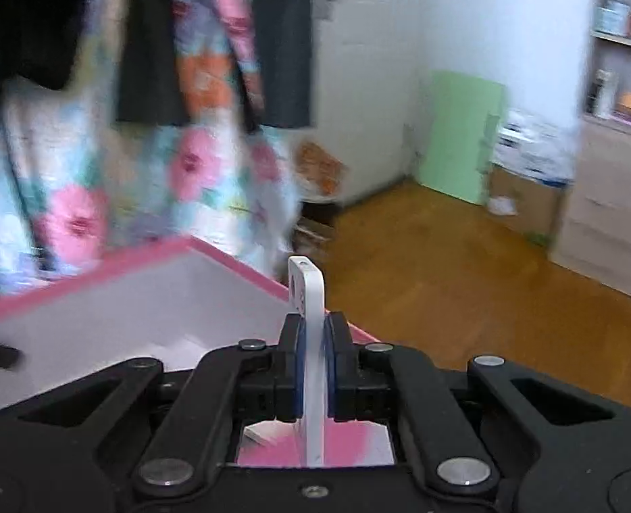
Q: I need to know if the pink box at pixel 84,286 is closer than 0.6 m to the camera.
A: yes
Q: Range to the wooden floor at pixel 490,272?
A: about 1.81 m
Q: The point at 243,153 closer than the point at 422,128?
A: yes
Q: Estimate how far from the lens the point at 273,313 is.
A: about 0.36 m
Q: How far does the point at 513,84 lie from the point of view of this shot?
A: about 1.98 m
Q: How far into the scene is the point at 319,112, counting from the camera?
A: about 1.82 m
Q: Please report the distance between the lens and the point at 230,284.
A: about 0.39 m
